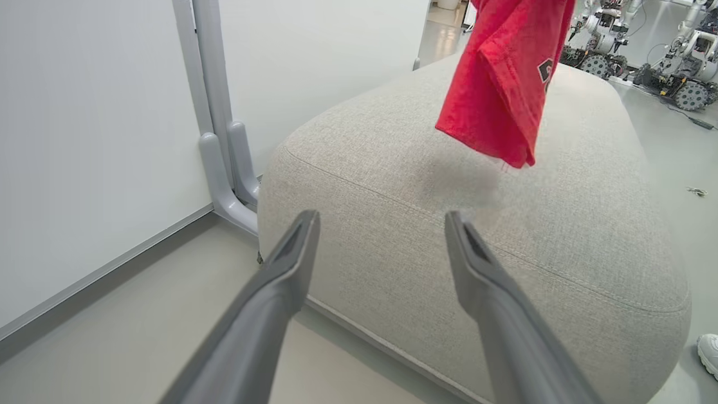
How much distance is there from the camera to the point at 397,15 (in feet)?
3.500

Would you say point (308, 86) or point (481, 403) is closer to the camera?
point (481, 403)

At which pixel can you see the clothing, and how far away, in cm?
(509,78), 24.7 cm

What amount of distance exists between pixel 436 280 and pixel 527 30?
0.824 ft

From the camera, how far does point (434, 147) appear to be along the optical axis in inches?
16.28

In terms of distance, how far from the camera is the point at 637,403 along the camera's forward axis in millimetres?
304

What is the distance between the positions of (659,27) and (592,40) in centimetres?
75.8

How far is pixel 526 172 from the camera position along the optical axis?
38.3cm

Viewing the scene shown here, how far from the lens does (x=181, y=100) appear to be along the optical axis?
0.549 m

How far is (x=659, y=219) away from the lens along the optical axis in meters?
0.360

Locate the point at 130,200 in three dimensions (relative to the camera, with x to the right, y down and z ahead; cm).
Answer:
(-38.6, -0.3, 54.0)

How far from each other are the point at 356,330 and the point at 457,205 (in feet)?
0.900

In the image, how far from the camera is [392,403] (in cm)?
48.8

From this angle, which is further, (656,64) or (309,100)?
(656,64)

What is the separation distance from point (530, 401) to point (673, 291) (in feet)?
1.241

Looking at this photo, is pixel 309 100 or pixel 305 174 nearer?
pixel 305 174

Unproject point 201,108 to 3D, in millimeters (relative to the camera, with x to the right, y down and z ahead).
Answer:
(-291, -174, 589)

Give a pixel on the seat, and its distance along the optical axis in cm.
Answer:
[572,240], 31.6 cm

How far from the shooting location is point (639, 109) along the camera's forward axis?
7.109 feet
